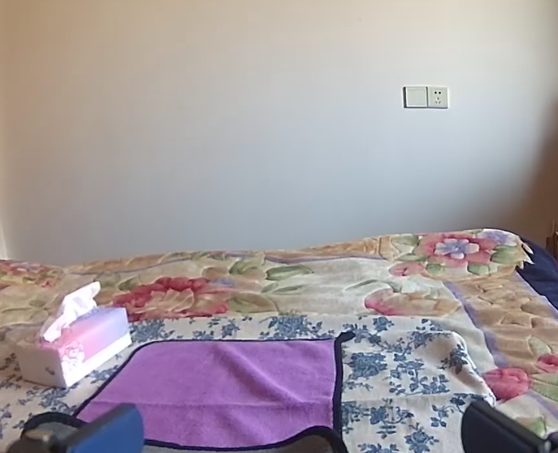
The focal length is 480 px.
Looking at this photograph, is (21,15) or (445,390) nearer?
(445,390)

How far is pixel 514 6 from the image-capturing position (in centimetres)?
159.2

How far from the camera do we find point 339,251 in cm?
108.6

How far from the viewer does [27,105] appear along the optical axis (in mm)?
1860

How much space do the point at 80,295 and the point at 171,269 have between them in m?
0.46

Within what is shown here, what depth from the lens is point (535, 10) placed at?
5.185 feet

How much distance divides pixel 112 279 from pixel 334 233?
994mm

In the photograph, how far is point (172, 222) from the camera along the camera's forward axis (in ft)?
6.23

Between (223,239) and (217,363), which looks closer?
(217,363)

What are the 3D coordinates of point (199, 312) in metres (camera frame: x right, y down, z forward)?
(-0.139, 0.148, 0.826)

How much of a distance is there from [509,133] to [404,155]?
1.408ft

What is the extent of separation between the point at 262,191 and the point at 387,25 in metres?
0.79

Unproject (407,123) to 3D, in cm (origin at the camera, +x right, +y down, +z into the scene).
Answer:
(47.1, -39.1, 173.3)

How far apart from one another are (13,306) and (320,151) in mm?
1222

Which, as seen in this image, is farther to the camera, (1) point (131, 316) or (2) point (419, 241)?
(2) point (419, 241)

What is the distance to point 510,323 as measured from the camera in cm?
66.6

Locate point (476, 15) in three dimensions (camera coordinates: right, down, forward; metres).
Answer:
(0.737, -0.834, 1.621)

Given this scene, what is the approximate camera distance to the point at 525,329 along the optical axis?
2.070 ft

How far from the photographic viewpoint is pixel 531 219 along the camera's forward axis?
1.74 m

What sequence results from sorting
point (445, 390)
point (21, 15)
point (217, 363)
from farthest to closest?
1. point (21, 15)
2. point (217, 363)
3. point (445, 390)

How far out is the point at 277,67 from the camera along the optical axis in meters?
1.75

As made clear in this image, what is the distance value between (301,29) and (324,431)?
1.63 m

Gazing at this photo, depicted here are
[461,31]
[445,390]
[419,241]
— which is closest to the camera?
[445,390]
